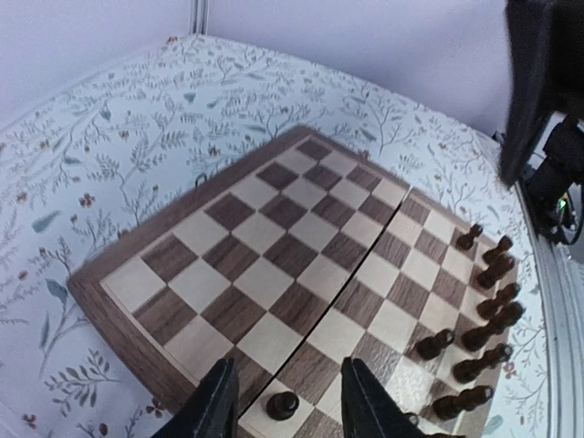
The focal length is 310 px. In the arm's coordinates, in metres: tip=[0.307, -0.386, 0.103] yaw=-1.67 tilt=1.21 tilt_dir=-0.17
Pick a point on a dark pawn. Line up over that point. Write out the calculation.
Dark pawn: pixel (283, 405)
Going straight down, the gripper lands at: (267, 402)
Error right in the image ≈ 0.007 m
Error up in the image ≈ -0.002 m
Image right, in the arm's axes = (cos(yaw), sin(yaw)) = (cos(-1.67), sin(-1.67)) = (-0.099, -0.995)
Image up, in the arm's axes = (-sin(yaw), cos(yaw)) = (0.995, -0.099)
Move = error right × image right + error up × image up = 0.007 × (-0.099, -0.995) + (-0.002) × (0.995, -0.099) = (-0.003, -0.007) m
Target = tip + move = (0.307, -0.386) + (-0.003, -0.007) = (0.304, -0.393) m
Distance to move = √((-0.003)² + (-0.007)²) = 0.008 m
Already lined up (within 0.02 m)? 0.008 < 0.02, so yes
